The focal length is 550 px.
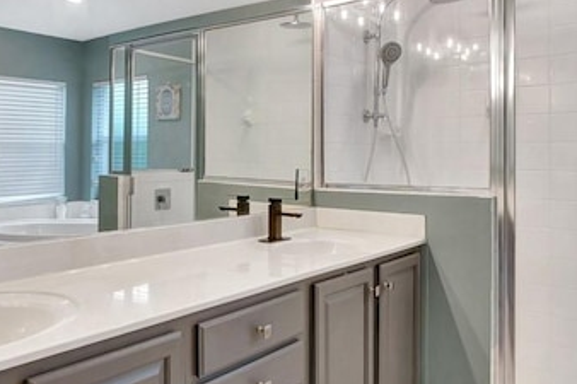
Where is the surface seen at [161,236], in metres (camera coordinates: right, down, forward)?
(-0.48, 0.17, 2.01)

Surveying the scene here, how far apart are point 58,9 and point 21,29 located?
148 mm

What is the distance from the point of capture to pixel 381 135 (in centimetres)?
297

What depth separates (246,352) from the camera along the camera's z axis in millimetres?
1551

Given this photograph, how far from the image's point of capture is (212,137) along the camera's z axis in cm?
229

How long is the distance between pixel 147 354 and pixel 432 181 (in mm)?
2045

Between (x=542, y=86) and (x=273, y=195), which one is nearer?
(x=273, y=195)

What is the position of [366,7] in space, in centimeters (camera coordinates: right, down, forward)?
(38, -94, 283)

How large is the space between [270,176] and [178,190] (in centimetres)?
62

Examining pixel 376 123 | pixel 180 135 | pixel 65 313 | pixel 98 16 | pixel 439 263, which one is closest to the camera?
pixel 65 313

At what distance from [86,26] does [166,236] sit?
0.81 m

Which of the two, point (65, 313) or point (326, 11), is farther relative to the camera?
point (326, 11)

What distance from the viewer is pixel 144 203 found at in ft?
6.36

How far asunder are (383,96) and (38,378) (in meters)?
2.36

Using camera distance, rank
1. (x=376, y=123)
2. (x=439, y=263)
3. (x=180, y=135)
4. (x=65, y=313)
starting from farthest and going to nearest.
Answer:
(x=376, y=123) > (x=439, y=263) > (x=180, y=135) > (x=65, y=313)

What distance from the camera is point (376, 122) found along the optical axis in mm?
2966

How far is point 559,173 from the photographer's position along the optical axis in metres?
3.11

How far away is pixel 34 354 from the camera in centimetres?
97

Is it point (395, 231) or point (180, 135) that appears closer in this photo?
point (180, 135)

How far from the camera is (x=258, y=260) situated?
6.47 feet

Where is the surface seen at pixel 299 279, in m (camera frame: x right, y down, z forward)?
(0.02, 0.26, 1.72)

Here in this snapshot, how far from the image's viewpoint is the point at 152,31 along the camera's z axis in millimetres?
1919

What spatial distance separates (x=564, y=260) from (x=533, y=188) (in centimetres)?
39
